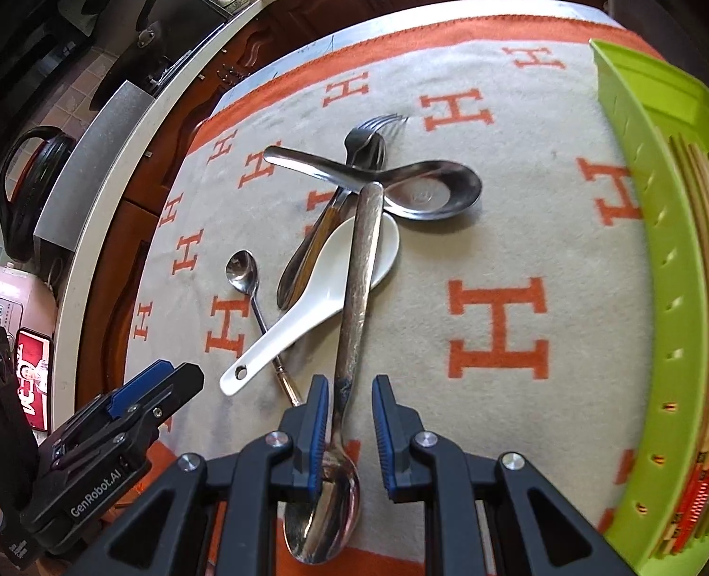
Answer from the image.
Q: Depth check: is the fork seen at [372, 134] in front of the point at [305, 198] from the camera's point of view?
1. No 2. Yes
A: 2
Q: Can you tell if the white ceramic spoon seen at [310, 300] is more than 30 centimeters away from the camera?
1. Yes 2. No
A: 2
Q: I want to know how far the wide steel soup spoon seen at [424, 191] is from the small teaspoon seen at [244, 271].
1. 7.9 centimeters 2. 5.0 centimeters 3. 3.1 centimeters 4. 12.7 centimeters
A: 4
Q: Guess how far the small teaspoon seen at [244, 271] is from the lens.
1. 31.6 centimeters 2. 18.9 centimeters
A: 2
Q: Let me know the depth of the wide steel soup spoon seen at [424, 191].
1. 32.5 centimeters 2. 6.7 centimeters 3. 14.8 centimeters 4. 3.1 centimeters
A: 3
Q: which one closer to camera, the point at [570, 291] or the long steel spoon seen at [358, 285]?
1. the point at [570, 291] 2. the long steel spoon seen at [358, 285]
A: 1
